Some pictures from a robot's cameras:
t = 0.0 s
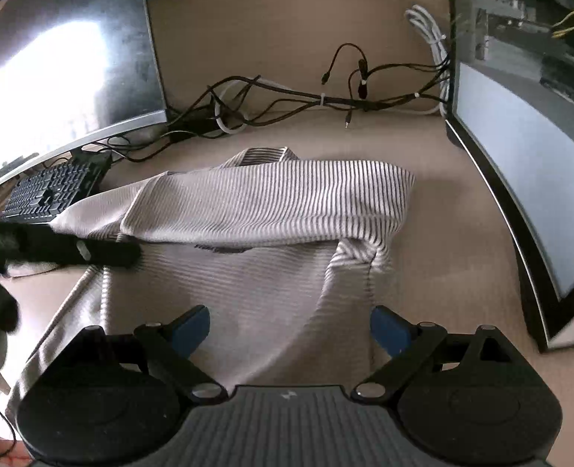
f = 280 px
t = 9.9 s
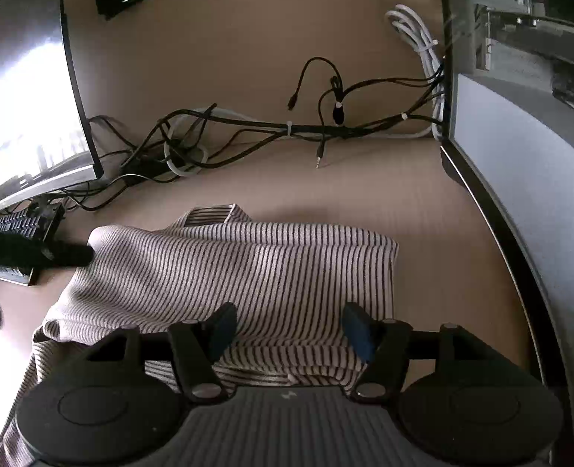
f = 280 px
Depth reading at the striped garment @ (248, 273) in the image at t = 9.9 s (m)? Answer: Close to 0.179 m.
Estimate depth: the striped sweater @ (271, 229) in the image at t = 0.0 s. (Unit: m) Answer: Its depth is about 0.228 m.
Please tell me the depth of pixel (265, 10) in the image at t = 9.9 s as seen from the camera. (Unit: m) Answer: Maybe 0.277 m.
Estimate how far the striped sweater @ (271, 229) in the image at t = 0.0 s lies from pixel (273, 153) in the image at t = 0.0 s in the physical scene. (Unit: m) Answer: Estimated: 0.123 m.
